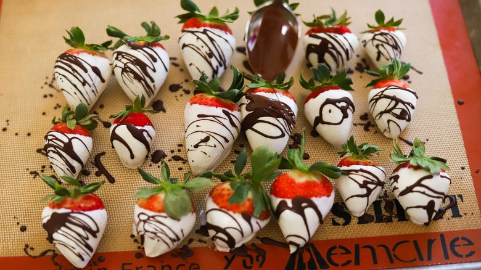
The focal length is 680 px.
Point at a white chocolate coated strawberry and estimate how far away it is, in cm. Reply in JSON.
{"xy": [75, 232], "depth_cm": 43.4}
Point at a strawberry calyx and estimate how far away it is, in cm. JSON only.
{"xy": [171, 192], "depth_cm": 43.4}
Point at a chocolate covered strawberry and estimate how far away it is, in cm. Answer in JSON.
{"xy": [302, 197], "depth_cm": 43.1}
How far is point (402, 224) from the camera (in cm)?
46.2
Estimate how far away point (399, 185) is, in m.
0.452
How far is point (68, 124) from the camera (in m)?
0.463
